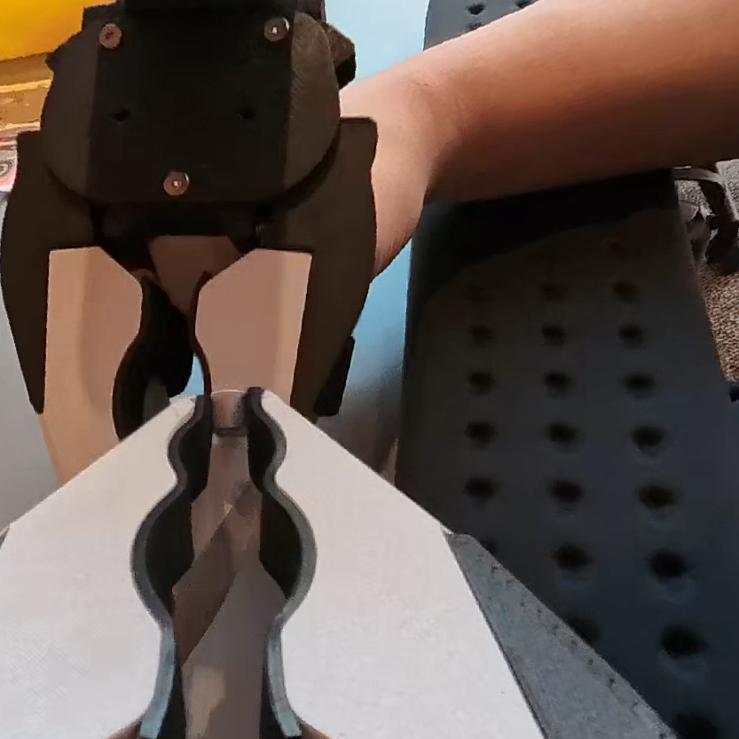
Can you see whether the surface at column 497, row 152 or the surface at column 341, row 469 is farther from the camera?
Answer: The surface at column 497, row 152.
How much greater is the camera distance to the surface at column 725, row 465 than to the surface at column 75, row 43?
Answer: Approx. 4.8 cm.
Please tell me whether the surface at column 474, row 336 or the surface at column 106, row 569 is farther from the camera.
Answer: The surface at column 474, row 336.
